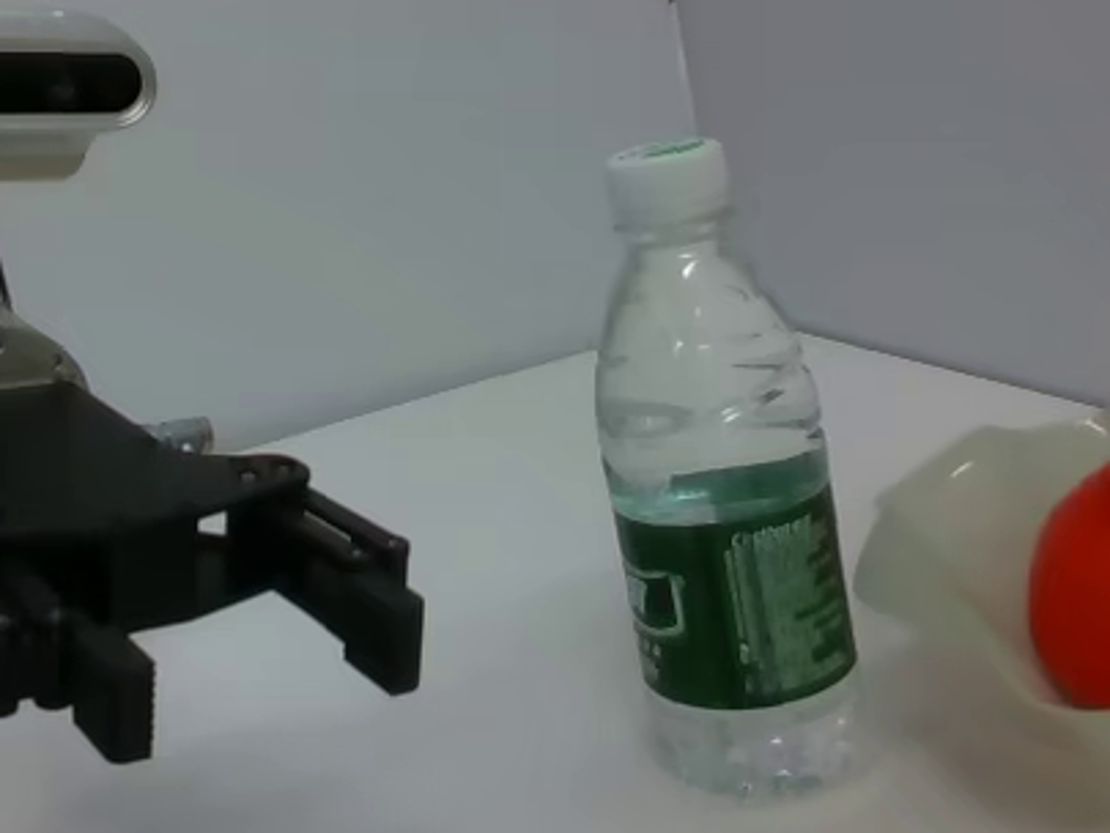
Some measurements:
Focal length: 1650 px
Estimate the bottle's real width, not how big it looks in the image. No need to be exact. Answer in a sentence. Answer: The real-world width of the bottle is close to 0.06 m.
Estimate the physical length of the bottle from the picture. No need to be exact. Answer in a sentence. Answer: Tip to tip, the bottle measures about 0.18 m.
